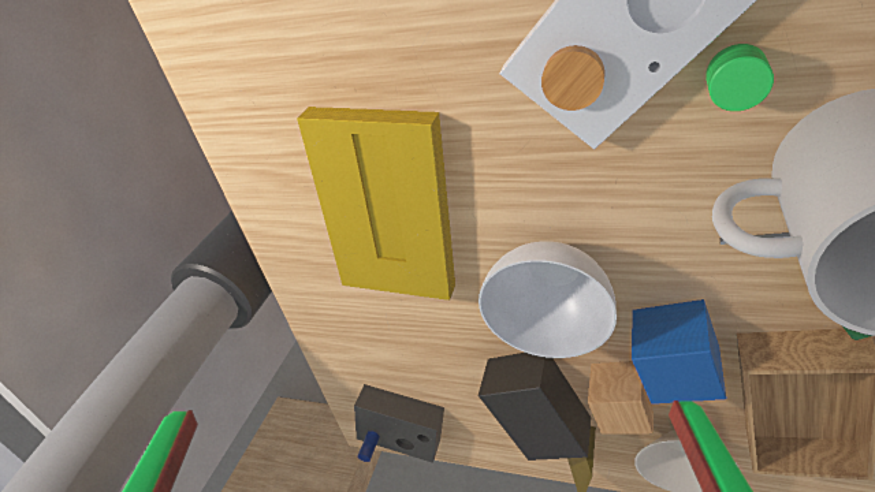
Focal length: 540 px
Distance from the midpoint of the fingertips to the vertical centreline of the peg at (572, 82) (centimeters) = 3.8
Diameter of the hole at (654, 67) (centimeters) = 0.6
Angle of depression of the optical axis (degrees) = 47
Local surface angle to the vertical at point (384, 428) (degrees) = 89
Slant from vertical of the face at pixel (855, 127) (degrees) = 0
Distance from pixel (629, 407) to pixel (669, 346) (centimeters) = 8.1
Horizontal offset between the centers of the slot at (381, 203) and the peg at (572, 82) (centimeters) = 16.7
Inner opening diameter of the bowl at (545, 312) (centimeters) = 9.3
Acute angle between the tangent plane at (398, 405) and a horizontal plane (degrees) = 90
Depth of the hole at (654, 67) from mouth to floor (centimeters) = 0.9
